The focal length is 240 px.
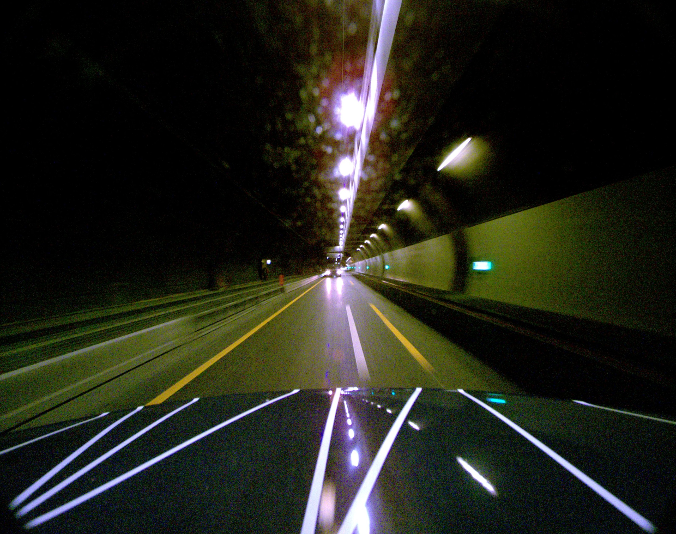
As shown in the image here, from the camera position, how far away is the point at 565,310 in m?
6.08

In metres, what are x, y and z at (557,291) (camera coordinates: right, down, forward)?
(5.87, 0.58, 6.39)

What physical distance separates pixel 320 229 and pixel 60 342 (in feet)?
114

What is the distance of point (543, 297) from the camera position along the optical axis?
22.3ft

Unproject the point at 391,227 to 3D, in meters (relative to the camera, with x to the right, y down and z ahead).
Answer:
(4.46, -3.64, 20.49)

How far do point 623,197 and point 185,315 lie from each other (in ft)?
42.4

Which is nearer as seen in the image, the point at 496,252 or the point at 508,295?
the point at 508,295

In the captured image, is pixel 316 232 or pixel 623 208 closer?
pixel 623 208

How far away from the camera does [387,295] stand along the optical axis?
14.0 m

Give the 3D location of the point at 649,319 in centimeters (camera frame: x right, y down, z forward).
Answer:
(581, 93, 445)

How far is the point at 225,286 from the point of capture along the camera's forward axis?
19540 mm

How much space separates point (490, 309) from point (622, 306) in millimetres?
3459

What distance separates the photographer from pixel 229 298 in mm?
14524

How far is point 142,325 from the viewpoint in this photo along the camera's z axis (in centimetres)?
779

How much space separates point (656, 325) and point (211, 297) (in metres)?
17.9

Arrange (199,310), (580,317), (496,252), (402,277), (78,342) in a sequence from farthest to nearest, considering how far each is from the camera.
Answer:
(402,277), (199,310), (496,252), (78,342), (580,317)

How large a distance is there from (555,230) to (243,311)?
419 inches

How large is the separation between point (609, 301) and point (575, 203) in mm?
2338

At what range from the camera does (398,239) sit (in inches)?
825

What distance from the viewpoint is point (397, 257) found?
79.4ft

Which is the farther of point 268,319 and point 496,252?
point 496,252

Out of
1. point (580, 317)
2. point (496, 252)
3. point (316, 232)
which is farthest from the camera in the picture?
point (316, 232)

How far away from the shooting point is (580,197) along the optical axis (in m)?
5.55
